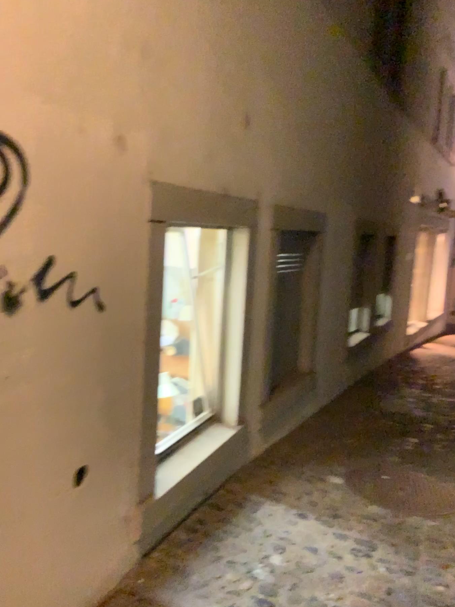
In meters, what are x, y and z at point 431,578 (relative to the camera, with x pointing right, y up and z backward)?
(0.88, -1.18, -2.35)

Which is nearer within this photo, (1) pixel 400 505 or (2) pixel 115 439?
(2) pixel 115 439

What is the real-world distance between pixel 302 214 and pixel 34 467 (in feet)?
8.39

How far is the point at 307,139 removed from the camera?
3.52 metres

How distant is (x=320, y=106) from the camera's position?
3.68m

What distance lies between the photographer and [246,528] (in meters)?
2.58

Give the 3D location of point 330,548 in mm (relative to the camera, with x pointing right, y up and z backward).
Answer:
(468, -1118, -2493)

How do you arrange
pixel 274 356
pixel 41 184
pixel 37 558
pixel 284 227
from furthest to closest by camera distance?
pixel 274 356 > pixel 284 227 > pixel 37 558 > pixel 41 184

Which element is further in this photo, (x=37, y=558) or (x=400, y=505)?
(x=400, y=505)

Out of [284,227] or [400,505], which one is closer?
[400,505]

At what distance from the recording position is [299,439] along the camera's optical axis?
3.89 metres

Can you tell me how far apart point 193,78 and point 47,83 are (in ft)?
2.86

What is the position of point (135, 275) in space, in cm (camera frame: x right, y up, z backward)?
(-33, 10, -196)

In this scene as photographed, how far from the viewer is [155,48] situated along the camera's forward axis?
6.18 ft

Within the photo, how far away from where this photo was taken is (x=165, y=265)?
2.14 metres

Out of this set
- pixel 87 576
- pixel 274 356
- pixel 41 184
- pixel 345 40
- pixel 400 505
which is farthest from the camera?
pixel 345 40

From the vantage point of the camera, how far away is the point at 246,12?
2.56 metres

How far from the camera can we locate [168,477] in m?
2.37

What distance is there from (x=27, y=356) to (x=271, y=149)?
201 centimetres

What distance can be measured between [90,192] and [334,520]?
2055mm

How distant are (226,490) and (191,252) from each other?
136cm

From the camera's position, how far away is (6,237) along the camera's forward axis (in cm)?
136

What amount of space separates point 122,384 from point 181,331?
0.58 metres
